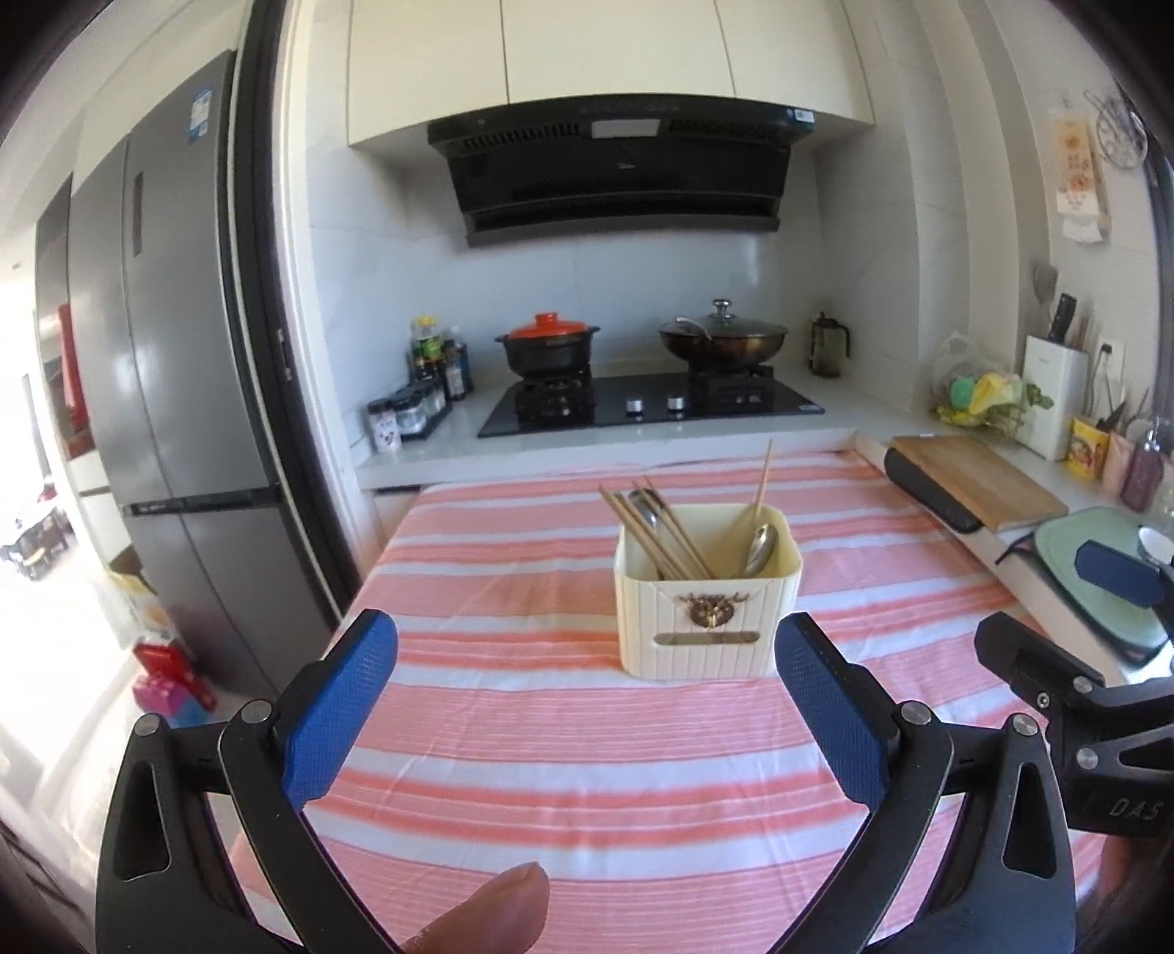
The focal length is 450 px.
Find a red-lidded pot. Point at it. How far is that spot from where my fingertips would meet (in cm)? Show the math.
Where the fingertips would meet: pixel (582, 603), depth ≈ 13.1 cm
Red-lidded pot: pixel (552, 346), depth ≈ 97.5 cm
Forward = object depth − fingertip depth = 97.5 − 13.1 = 84.4 cm
Right of the fingertips ≈ -6.9 cm
Down from the fingertips ≈ -34.5 cm
Distance = √(forward² + right² + down²) = √(84.4² + (-6.9)² + (-34.5)²) = 91.4 cm
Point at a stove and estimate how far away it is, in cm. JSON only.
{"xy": [577, 402], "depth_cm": 103.0}
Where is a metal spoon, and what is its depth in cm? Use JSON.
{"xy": [764, 541], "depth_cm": 42.5}
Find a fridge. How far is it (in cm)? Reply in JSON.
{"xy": [213, 488], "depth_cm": 79.9}
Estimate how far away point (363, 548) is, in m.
0.860
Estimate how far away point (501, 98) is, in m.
0.688
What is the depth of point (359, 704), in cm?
8.5
